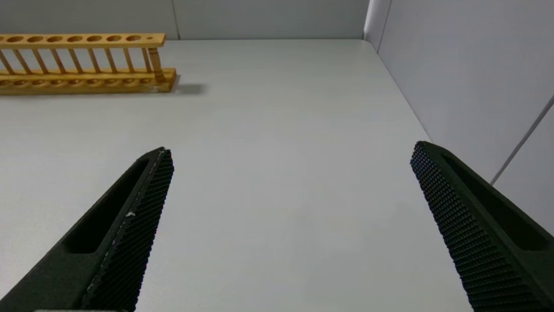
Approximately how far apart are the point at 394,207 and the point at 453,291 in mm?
108

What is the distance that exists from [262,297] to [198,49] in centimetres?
60.1

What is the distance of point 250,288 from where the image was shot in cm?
26.5

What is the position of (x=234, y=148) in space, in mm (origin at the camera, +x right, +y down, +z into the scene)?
(-59, -10, 445)

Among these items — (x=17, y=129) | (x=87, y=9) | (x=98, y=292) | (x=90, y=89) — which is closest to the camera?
(x=98, y=292)

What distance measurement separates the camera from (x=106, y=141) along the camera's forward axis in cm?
42.6

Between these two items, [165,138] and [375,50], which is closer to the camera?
[165,138]

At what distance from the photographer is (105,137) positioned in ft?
1.421

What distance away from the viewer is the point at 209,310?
0.245 metres

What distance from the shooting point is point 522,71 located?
1.131ft

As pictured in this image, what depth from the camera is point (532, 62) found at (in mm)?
333

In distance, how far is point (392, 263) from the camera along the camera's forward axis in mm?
315

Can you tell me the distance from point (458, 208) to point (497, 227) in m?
0.013

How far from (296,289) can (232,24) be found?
0.638 meters

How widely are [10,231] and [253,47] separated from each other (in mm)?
593

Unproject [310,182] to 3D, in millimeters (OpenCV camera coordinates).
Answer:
(41, 33, 403)

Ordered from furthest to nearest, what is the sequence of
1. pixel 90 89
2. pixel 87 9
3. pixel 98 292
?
pixel 87 9 → pixel 90 89 → pixel 98 292

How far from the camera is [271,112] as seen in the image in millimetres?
531

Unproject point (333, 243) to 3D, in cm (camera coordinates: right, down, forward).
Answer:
(5.7, 8.8, 32.6)

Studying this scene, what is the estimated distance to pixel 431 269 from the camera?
315mm

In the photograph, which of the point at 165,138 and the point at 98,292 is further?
the point at 165,138

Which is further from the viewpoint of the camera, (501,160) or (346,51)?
(346,51)

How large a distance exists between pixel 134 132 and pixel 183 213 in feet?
0.612
